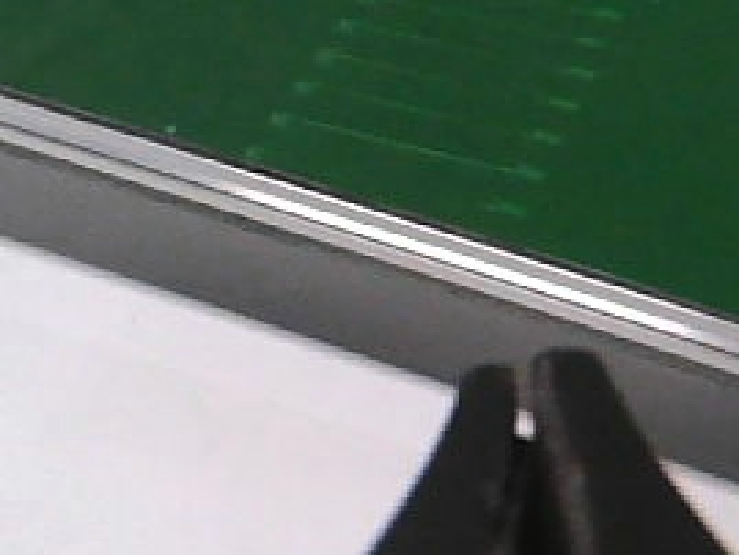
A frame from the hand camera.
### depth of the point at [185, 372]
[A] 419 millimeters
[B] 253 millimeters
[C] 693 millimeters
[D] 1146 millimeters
A

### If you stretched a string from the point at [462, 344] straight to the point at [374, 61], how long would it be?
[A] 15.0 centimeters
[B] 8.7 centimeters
B

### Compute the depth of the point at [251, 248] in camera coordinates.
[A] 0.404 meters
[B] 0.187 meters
A

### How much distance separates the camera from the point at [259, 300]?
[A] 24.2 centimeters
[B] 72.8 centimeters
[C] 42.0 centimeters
C

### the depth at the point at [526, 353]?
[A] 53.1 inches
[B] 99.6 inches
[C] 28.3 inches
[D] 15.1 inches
D

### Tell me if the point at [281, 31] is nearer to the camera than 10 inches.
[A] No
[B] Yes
A

